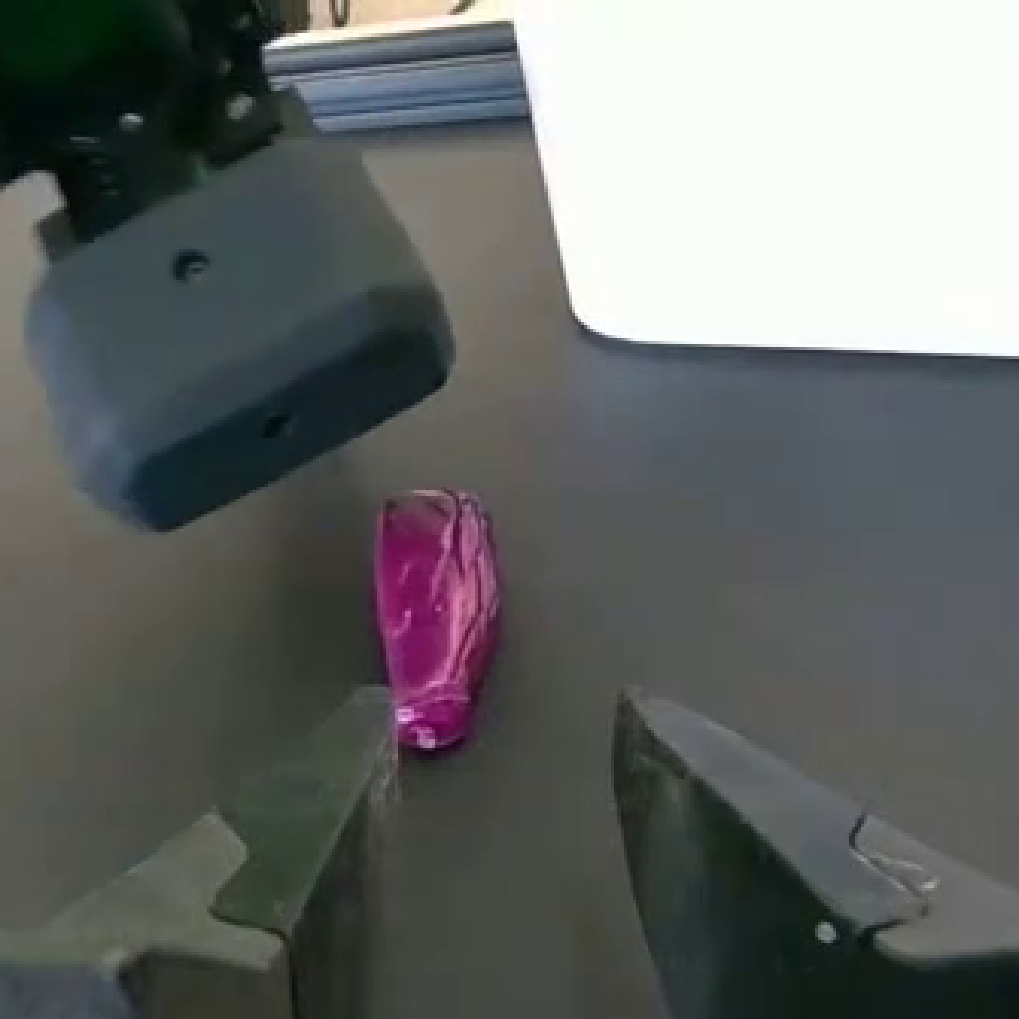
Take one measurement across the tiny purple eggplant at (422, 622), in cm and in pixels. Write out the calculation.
Real size ~ 2.0 cm
Edge pixels: (378, 622), (497, 622)
Apparent size = 497 - 378 = 119 px
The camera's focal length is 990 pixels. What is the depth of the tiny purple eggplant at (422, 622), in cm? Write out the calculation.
Depth = focal length * real size / apparent size = 990 * 2.0 / 119 = 16.6 cm
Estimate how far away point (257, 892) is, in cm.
6.3
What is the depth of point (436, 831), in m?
0.148
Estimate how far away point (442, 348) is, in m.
0.148
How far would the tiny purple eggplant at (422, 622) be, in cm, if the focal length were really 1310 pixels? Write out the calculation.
Depth = focal length * real size / apparent size = 1310 * 2.0 / 119 = 22.0 cm
